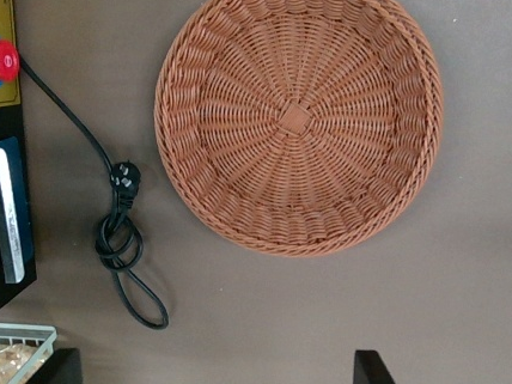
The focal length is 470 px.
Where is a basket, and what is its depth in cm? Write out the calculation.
Location: (298, 107)
Endpoints: (156, 111), (442, 111)
Size in the image = 442 - 156 = 286 px
Actual size ≈ 28.8 cm
Distance = focal length × actual size / size in the image = 470 × 28.8 / 286 = 47.3 cm
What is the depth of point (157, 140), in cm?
54.5
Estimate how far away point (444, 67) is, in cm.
49.2
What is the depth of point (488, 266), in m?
0.552
